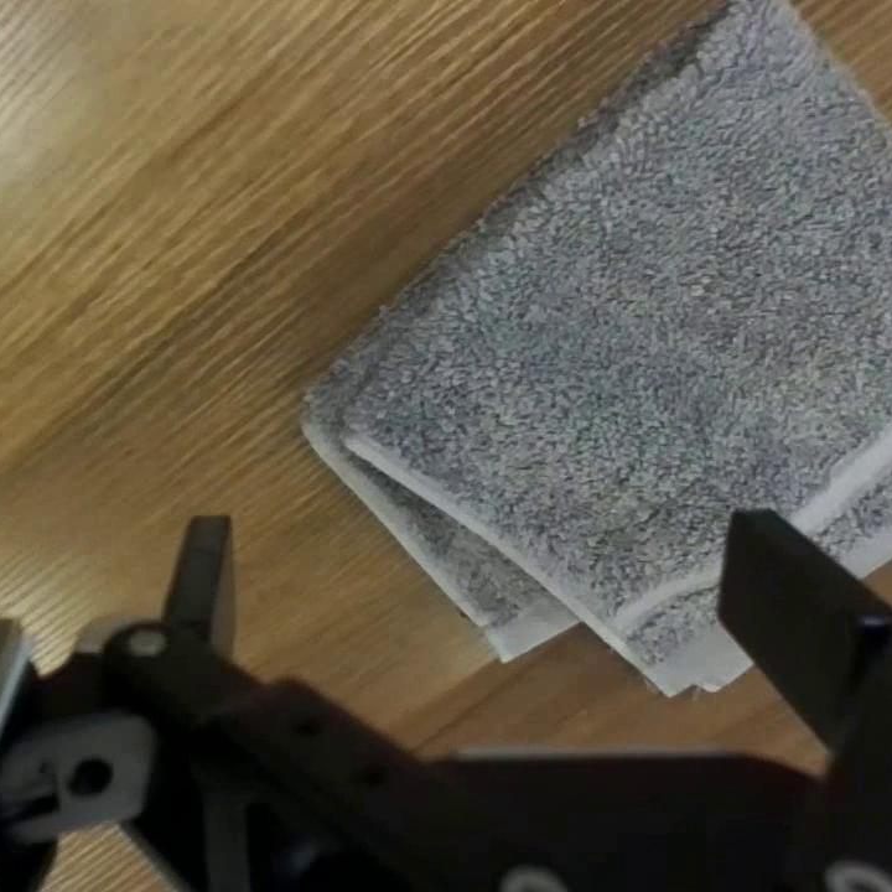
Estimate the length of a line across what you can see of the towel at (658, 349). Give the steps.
Real size ~ 16.0 cm
Endpoints: (515, 186), (826, 540)
Size in the image = sqrt((826 - 515)**2 + (540 - 186)**2) = 471 px
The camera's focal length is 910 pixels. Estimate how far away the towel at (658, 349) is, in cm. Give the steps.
Depth = focal length * real size / size in the image = 910 * 16.0 / 471 = 30.9 cm
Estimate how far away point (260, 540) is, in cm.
33.9
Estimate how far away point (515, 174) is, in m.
0.28
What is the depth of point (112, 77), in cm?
27.0
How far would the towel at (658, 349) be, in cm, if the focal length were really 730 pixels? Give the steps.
Depth = focal length * real size / size in the image = 730 * 16.0 / 471 = 24.8 cm
